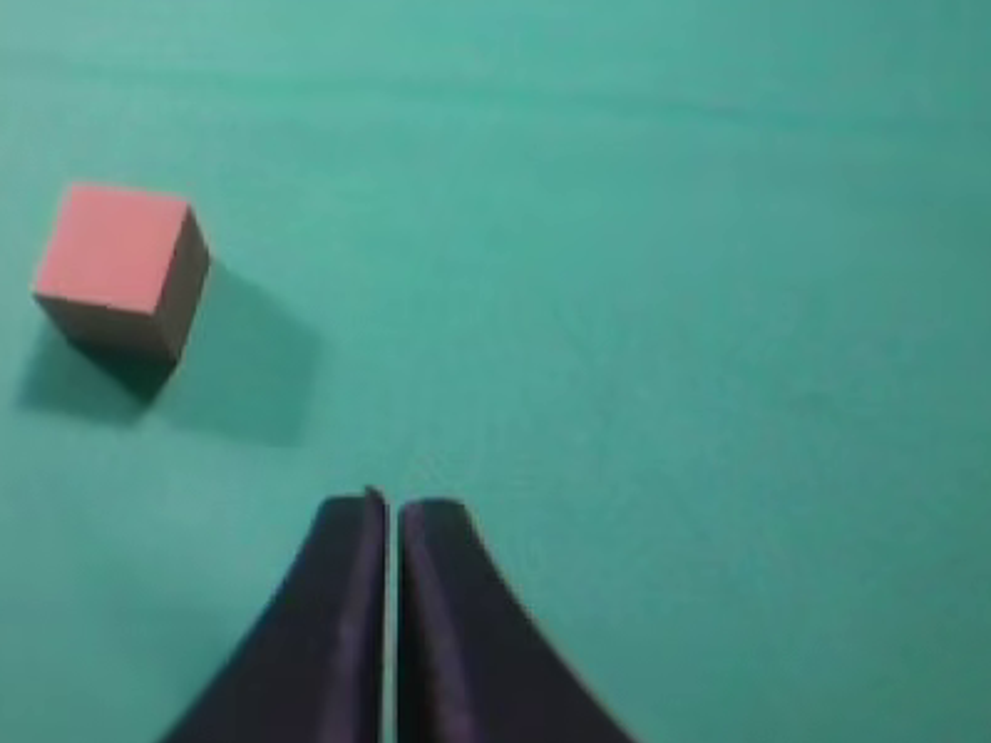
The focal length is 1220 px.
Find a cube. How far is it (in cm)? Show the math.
Pixel: (122, 272)
Opposite edges: (99, 345), (148, 191)
Apparent size = √((148 - 99)² + (345 - 191)²) = 162 px
Real size ≈ 4.0 cm
Distance = focal length × real size / apparent size = 1220 × 4.0 / 162 = 30.1 cm
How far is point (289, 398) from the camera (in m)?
0.298
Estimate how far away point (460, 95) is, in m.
0.334
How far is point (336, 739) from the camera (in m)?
0.076
